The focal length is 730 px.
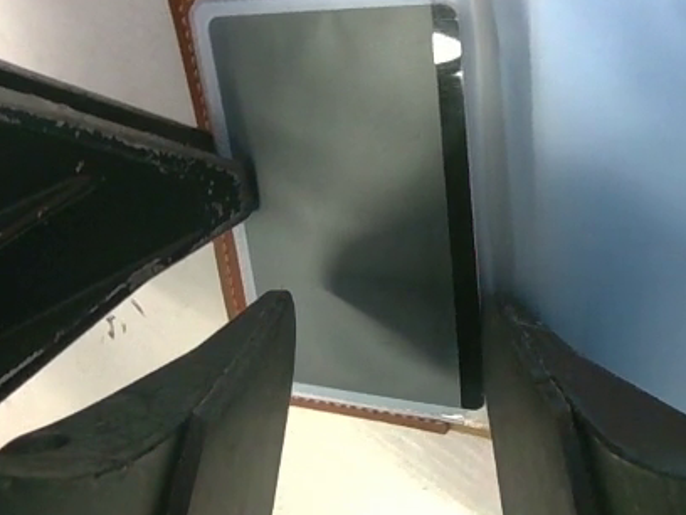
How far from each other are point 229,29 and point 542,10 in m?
0.066

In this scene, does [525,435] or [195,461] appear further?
[525,435]

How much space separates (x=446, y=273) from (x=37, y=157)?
8.0 cm

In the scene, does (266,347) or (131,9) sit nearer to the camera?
(266,347)

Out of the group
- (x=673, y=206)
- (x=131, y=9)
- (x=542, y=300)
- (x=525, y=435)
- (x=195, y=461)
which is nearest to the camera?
(x=195, y=461)

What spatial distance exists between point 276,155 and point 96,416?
8.4 centimetres

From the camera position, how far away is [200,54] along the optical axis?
0.160 meters

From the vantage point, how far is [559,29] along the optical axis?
0.121 meters

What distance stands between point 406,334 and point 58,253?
0.239 ft

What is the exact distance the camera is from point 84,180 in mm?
132

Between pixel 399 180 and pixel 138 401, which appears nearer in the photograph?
pixel 138 401

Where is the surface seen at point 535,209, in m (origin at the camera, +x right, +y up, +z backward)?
(0.037, 0.009, -0.138)

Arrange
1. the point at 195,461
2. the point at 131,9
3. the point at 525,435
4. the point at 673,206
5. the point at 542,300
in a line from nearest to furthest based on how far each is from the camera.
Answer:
the point at 195,461
the point at 525,435
the point at 673,206
the point at 542,300
the point at 131,9

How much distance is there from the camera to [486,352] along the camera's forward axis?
0.143 metres

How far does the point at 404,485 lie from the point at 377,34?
11.3cm

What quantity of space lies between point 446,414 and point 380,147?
0.064 meters

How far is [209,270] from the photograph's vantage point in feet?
0.636

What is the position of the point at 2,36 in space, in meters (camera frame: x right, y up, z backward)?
(-0.092, 0.060, -0.201)

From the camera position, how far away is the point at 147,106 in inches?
7.21

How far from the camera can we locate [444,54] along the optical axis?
13.3 centimetres

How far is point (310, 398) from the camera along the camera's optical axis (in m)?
0.188

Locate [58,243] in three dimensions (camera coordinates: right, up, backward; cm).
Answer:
(-5.0, 0.3, -13.4)

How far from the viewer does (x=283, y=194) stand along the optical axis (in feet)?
0.535
